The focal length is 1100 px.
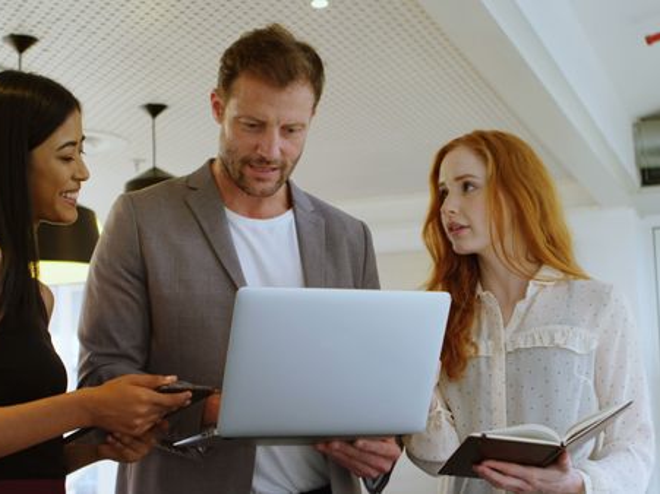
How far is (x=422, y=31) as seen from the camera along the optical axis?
3.73 meters

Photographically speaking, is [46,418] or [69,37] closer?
[46,418]

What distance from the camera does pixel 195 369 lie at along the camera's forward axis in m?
1.84

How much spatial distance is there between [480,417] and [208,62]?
89.6 inches

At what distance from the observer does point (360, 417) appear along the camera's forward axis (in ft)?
5.22

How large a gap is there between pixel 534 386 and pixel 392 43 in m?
2.05

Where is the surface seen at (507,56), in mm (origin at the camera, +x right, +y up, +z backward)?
(557, 601, -3456)

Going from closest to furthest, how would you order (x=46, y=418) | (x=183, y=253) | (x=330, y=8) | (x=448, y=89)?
(x=46, y=418) → (x=183, y=253) → (x=330, y=8) → (x=448, y=89)

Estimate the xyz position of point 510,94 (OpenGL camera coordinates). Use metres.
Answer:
(0.64, 0.55, -3.93)

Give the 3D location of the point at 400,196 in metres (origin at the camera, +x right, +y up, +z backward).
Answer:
(0.44, 0.31, -6.84)

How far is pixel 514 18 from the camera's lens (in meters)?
3.33

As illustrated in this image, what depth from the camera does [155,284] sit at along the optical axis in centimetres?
184

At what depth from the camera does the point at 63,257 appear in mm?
3971

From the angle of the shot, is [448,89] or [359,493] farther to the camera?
[448,89]

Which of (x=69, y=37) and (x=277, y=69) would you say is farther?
(x=69, y=37)

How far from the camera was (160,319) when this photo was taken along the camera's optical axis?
1.85 m

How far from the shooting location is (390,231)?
22.7 ft

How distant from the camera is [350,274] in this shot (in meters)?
1.99

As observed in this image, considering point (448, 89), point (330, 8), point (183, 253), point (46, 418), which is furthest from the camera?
point (448, 89)

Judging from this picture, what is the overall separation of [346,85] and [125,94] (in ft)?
2.87

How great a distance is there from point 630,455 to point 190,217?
0.89m

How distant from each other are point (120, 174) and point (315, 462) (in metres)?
4.19

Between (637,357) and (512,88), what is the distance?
1.95m
